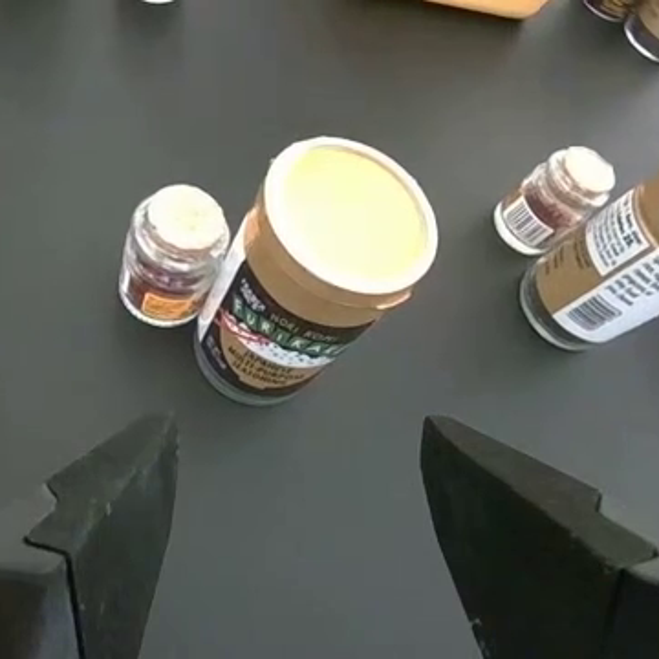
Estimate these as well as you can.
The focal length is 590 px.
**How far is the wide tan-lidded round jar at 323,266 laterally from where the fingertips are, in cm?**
1.1 centimeters to the right

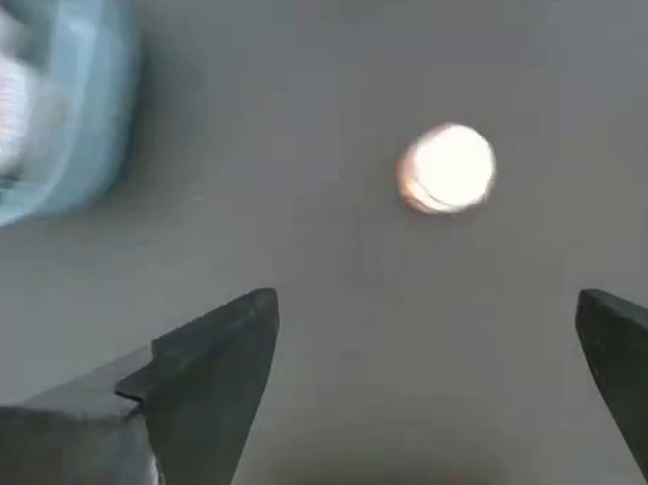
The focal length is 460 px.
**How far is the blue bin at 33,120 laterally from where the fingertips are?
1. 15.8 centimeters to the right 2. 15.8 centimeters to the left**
2

